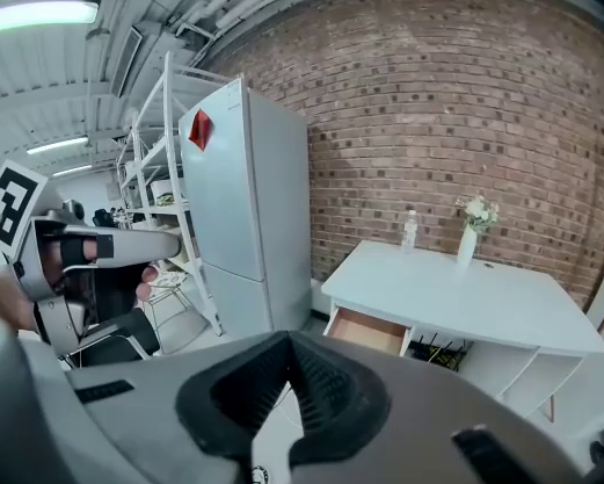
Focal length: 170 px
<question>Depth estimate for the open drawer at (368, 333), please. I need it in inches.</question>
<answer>~26.1 in</answer>
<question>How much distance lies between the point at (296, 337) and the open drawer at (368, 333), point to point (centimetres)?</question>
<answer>~70.9 cm</answer>
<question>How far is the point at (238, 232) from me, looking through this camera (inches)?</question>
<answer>~28.5 in</answer>
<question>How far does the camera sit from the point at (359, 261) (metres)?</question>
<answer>~0.801 m</answer>
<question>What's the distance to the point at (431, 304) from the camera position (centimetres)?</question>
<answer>~49.7 cm</answer>
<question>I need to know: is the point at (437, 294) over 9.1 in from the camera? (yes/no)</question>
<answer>Yes</answer>
